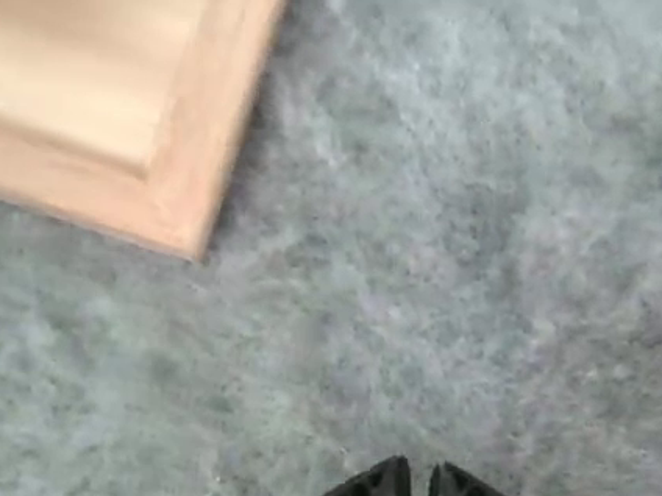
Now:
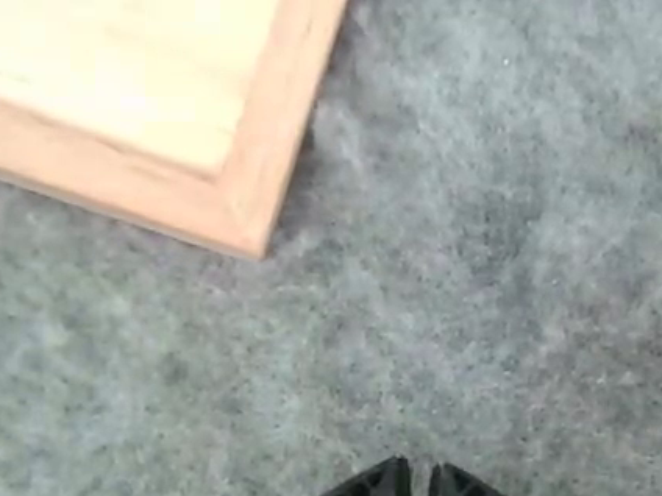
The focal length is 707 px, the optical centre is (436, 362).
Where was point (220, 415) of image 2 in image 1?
[210, 414]
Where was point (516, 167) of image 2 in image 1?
[499, 159]
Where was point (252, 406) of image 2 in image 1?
[242, 404]
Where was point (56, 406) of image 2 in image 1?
[44, 406]
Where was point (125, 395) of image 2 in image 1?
[114, 395]
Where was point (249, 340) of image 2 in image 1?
[237, 338]
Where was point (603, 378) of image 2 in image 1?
[593, 371]
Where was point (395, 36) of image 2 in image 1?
[375, 27]
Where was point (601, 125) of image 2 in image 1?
[584, 117]
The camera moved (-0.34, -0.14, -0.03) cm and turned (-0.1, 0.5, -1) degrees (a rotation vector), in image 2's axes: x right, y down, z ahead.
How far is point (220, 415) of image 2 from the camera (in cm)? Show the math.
In image 1: (210, 414)
Lens distortion: small
Without the rotation = (210, 414) rotated by (0.1, -0.5, 1) degrees = (202, 409)
Disparity in x = 202 - 220 = -18 px
Pixels from centre = 202 - 436 = -234 px
Depth = (focal length * move right - pixels from centre * move ahead) / disparity = (707 * (-0.34) - (-234) * (-0.03)) / (-18) = (-240.38 - 7.02) / (-18) = -247.4 / (-18) = 13.7 cm
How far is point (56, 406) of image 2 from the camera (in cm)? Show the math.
In image 1: (44, 406)
Lens distortion: small
Without the rotation = (44, 406) rotated by (0.1, -0.5, 1) degrees = (35, 398)
Disparity in x = 35 - 56 = -21 px
Pixels from centre = 35 - 436 = -401 px
Depth = (focal length * move right - pixels from centre * move ahead) / disparity = (707 * (-0.34) - (-401) * (-0.03)) / (-21) = (-240.38 - 12.03) / (-21) = -252.41 / (-21) = 12.0 cm
